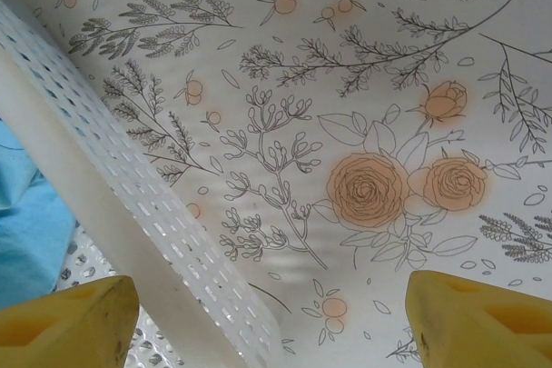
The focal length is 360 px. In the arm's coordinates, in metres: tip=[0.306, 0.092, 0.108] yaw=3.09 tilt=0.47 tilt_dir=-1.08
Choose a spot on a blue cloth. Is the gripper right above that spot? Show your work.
Blue cloth: pixel (23, 222)
Spot straight below the gripper: (315, 214)
Offset right in the image ≈ -0.176 m
Offset up in the image ≈ -0.008 m
Image right, in the arm's axes = (cos(yaw), sin(yaw)) = (cos(3.09), sin(3.09)) = (-0.999, 0.052)
Image up, in the arm's axes = (-sin(yaw), cos(yaw)) = (-0.052, -0.999)
Move = offset right × image right + offset up × image up = -0.176 × (-0.999, 0.052) + (-0.008) × (-0.052, -0.999) = (0.176, -0.001) m
New position = tip + move = (0.306, 0.092) + (0.176, -0.001) = (0.482, 0.091) m
Length of the move = √(0.176² + (-0.001)²) = 0.176 m
Lined up (within 0.02 m)? 0.176 ≥ 0.02, so no
